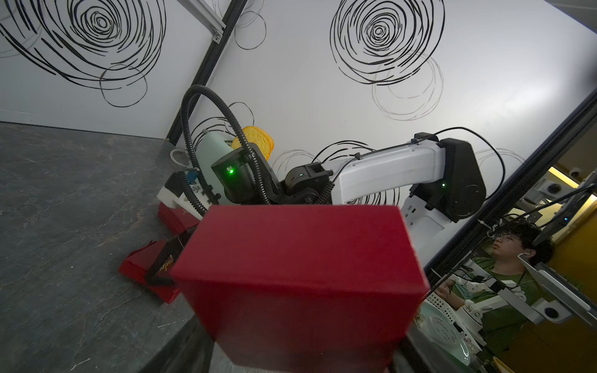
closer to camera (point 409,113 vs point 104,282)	point 104,282
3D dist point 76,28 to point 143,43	13.6 cm
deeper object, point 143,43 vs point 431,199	point 143,43
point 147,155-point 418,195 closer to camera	point 418,195
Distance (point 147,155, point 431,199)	71.5 cm
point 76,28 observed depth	43.9 cm
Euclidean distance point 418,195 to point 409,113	36.5 cm
